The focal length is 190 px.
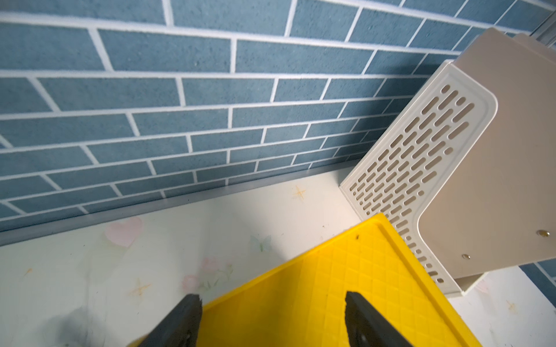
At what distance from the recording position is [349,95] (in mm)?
351

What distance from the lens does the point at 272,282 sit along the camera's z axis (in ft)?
0.412

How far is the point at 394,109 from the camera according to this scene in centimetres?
43.8

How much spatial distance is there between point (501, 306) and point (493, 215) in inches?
11.75

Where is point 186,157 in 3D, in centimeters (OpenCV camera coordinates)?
(-14.1, -4.4, 32.1)

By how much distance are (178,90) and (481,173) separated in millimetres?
396

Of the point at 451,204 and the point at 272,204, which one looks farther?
the point at 272,204

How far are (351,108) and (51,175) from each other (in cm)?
48.1

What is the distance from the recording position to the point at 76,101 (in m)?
0.203

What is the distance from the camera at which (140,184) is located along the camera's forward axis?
32.9 centimetres

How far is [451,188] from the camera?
285 mm

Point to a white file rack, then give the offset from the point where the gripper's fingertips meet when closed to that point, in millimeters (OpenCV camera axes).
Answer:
[414,169], offset (235, -77, 224)

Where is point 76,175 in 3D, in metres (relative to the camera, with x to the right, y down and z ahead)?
(-0.271, -0.015, 0.271)

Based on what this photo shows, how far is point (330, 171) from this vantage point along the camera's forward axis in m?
0.493

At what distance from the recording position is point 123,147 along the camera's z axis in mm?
265

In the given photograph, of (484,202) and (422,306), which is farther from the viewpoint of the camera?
(484,202)

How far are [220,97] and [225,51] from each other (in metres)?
0.054

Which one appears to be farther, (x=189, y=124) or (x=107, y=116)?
(x=189, y=124)
